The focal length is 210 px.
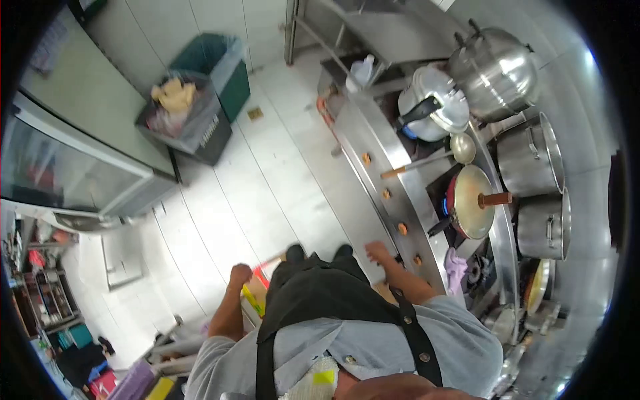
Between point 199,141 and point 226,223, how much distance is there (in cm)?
55.2

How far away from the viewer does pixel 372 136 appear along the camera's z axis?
70.3 centimetres

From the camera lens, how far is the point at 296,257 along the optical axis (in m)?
1.195

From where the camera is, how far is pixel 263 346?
20.5cm

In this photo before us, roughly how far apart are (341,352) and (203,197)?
1.317m

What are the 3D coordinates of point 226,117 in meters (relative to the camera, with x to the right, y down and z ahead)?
(-0.531, -0.522, 1.129)

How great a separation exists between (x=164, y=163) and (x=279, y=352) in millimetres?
1237

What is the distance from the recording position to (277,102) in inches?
54.38

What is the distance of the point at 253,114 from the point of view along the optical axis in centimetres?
139.7

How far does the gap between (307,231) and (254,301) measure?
0.585 metres

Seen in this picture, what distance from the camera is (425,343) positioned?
0.171m

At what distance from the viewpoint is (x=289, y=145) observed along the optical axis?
1383 mm

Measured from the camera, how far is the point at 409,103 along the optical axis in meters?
0.615

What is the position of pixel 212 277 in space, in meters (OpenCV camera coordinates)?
(-0.666, 0.509, 1.198)

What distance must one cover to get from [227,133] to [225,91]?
30.2 centimetres

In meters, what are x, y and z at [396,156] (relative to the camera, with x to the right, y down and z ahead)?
(0.317, -0.169, 0.705)

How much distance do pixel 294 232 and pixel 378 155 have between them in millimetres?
758

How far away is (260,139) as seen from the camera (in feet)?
4.402
